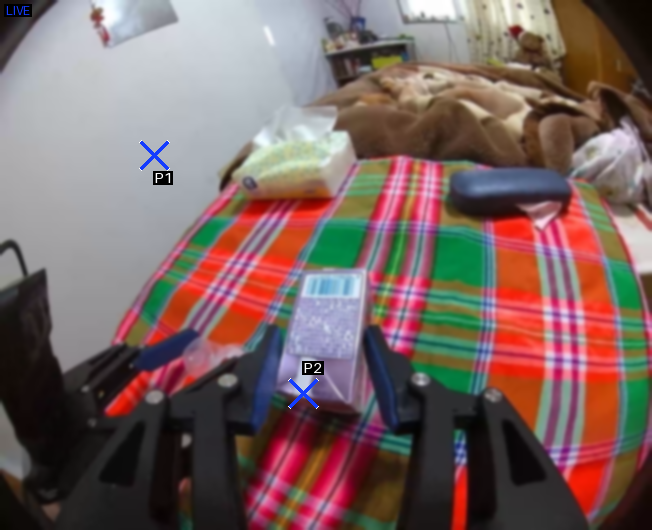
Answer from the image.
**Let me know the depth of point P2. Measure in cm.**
9.9 centimeters.

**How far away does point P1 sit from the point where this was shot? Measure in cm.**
80.8 centimeters.

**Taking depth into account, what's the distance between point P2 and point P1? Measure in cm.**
112.2 centimeters.

